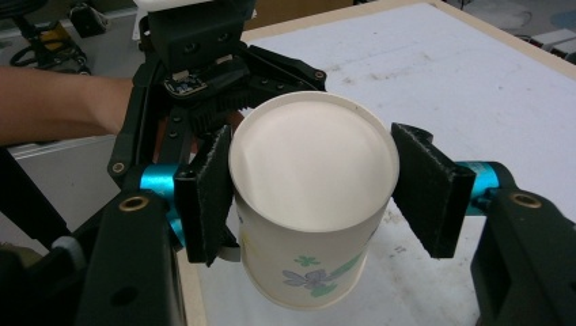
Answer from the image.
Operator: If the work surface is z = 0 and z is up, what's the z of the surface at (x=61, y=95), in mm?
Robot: 102
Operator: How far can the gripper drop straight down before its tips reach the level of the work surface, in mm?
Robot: 149
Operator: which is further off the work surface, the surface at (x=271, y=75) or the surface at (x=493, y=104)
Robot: surface at (x=271, y=75)
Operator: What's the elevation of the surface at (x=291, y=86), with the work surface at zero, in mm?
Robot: 135
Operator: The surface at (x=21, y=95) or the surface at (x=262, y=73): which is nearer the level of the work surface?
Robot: surface at (x=21, y=95)
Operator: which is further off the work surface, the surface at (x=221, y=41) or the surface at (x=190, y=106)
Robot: surface at (x=221, y=41)
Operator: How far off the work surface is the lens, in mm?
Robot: 238
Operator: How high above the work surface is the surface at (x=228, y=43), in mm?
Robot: 161
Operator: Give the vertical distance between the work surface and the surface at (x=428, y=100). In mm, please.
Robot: 0
